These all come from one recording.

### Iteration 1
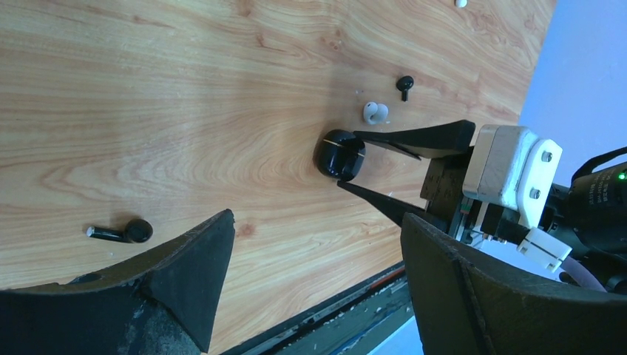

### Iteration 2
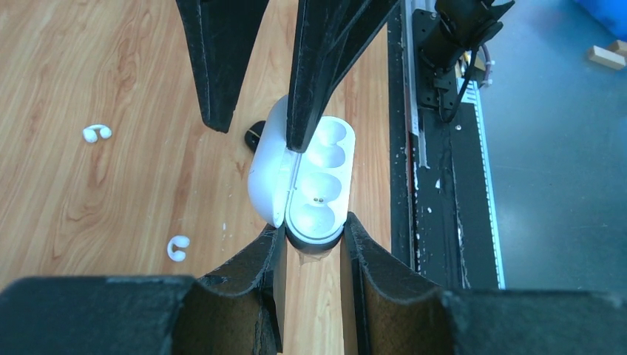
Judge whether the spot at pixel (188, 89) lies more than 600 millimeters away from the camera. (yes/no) No
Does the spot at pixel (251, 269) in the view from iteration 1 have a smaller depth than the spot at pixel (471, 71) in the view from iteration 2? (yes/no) Yes
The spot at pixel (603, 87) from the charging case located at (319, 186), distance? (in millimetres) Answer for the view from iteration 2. 775
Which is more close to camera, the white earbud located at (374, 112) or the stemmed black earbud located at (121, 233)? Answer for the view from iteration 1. stemmed black earbud
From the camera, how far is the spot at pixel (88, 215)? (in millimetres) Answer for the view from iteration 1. 172
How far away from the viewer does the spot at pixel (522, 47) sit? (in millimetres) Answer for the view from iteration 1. 627
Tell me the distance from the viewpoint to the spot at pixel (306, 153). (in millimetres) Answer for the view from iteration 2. 133
